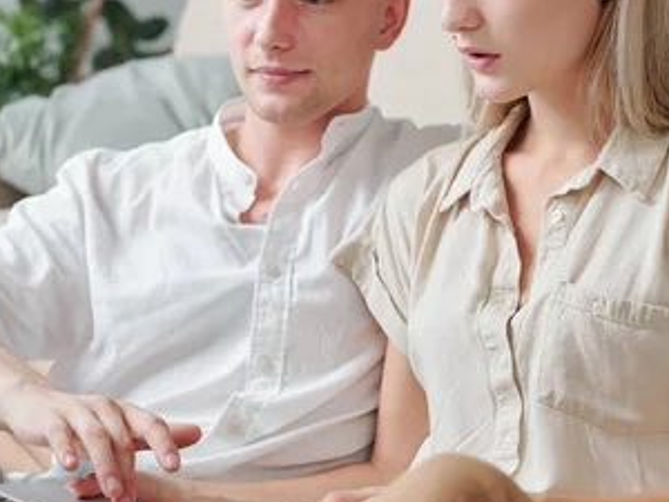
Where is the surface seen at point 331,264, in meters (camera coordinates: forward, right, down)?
(1.49, 0.00, 0.01)

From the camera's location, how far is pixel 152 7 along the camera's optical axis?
576cm

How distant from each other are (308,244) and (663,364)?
1.24ft

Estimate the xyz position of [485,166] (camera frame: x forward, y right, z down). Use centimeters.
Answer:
(137, 11, -6)

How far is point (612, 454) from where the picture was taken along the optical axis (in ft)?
4.10

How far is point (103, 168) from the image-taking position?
1631mm

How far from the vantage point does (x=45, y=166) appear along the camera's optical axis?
3135 mm

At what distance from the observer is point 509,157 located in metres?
1.40

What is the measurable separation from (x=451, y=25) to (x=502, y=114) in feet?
0.46

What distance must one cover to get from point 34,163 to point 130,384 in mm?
1643

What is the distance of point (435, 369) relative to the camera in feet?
4.40

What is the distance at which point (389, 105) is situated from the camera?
2.89 metres

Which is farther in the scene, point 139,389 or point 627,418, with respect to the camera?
point 139,389

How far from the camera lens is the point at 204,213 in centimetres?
157

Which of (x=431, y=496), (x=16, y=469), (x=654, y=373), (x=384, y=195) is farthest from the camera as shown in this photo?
(x=16, y=469)

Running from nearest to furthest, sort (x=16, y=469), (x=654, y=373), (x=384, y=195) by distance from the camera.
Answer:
1. (x=654, y=373)
2. (x=384, y=195)
3. (x=16, y=469)

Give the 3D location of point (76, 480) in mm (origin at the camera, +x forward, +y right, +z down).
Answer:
(1257, -178, 159)

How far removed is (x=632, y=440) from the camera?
1247 millimetres

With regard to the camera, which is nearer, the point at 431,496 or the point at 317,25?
the point at 431,496

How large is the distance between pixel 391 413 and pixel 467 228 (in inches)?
7.3

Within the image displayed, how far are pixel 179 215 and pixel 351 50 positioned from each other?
209 millimetres

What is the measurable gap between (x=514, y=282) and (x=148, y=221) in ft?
1.35

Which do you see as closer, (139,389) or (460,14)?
(460,14)
